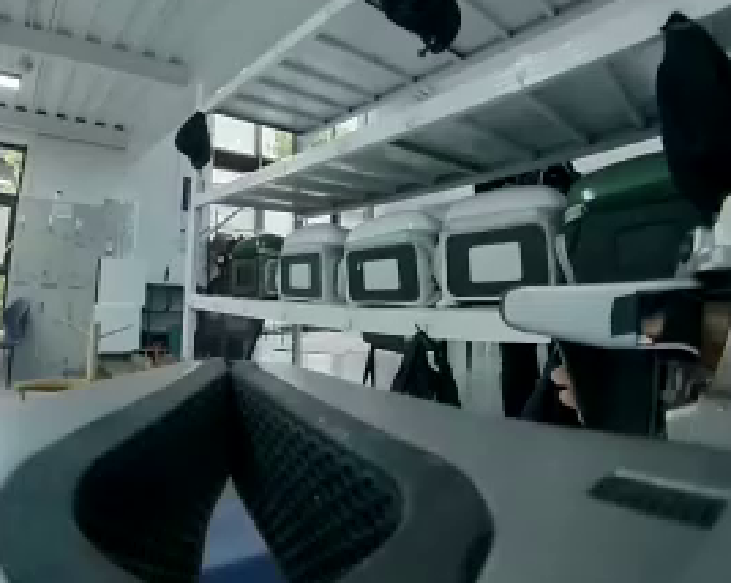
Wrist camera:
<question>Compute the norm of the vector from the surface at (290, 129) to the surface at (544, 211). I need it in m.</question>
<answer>1.42 m.</answer>
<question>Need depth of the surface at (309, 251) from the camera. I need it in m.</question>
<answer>1.34 m.</answer>
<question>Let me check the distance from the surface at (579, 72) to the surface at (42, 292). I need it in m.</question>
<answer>4.30 m.</answer>
